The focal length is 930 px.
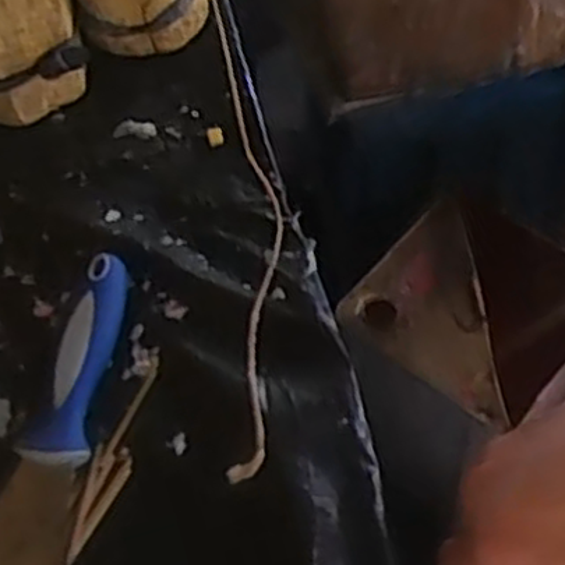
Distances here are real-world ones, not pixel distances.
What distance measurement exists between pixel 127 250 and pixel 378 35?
1.246 feet

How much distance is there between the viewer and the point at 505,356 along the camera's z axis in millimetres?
1070

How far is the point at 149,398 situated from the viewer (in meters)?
0.514

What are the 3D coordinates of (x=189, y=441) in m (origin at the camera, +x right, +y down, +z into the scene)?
(-0.048, 0.082, 0.493)

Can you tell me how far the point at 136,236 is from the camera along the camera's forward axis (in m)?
0.568

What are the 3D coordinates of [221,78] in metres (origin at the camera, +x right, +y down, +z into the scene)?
(-0.042, -0.140, 0.640)

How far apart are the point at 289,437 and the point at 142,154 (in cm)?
22.5

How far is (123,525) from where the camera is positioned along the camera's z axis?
18.63 inches

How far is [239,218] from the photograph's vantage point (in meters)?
0.572

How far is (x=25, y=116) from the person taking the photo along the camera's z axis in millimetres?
621

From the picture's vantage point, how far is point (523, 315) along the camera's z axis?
1052 mm

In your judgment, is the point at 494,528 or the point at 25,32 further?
the point at 25,32

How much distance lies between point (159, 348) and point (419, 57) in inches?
17.26

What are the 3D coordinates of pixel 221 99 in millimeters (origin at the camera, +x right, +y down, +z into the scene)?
(-41, -124, 631)

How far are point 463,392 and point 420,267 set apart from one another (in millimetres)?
157

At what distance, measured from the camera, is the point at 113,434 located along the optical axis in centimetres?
50.4

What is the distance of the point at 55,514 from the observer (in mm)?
484

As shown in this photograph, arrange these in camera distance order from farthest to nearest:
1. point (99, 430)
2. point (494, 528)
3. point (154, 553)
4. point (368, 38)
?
1. point (368, 38)
2. point (99, 430)
3. point (154, 553)
4. point (494, 528)

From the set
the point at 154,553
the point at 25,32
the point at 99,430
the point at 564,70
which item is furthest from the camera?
the point at 564,70

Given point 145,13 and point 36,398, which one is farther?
point 145,13

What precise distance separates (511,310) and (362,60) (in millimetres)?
364

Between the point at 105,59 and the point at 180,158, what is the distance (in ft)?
0.351

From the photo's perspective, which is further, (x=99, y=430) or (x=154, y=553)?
(x=99, y=430)
